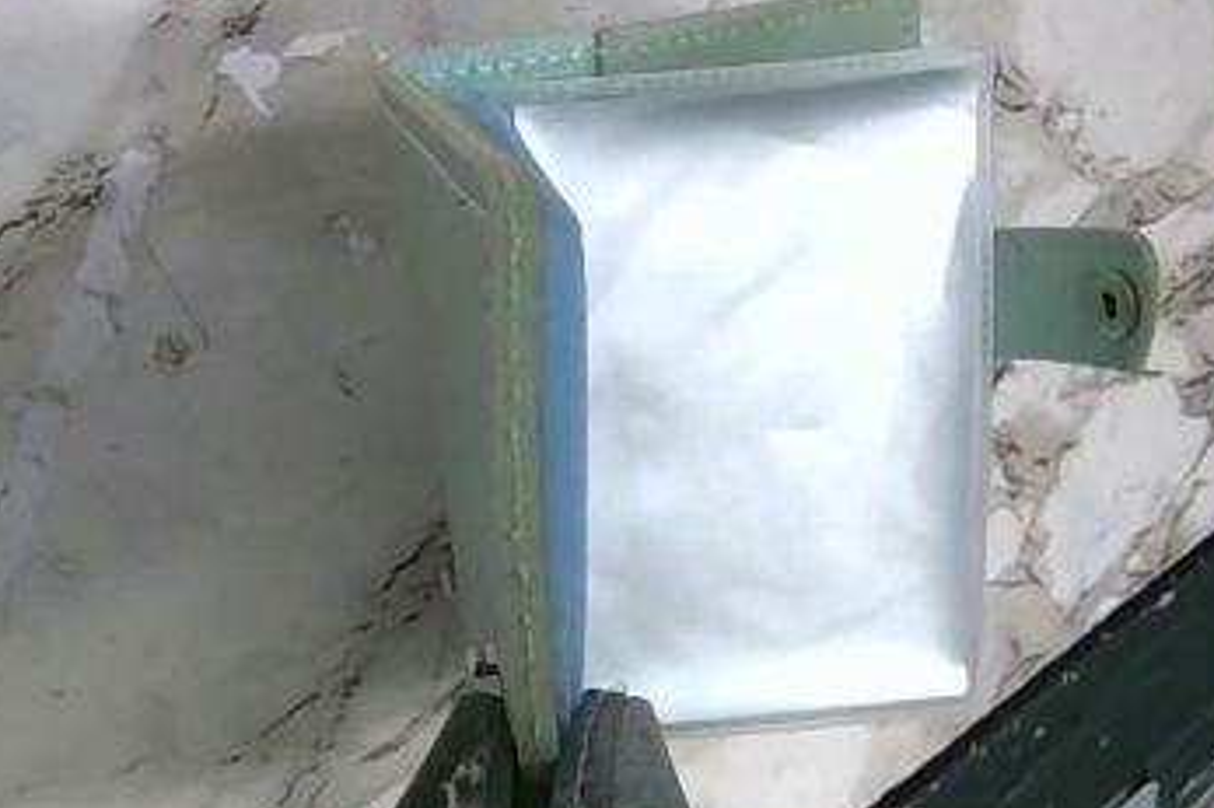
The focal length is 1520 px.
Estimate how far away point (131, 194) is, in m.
0.192
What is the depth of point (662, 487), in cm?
19.1
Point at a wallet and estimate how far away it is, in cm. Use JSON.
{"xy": [725, 288], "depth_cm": 18.5}
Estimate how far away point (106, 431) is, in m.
0.198
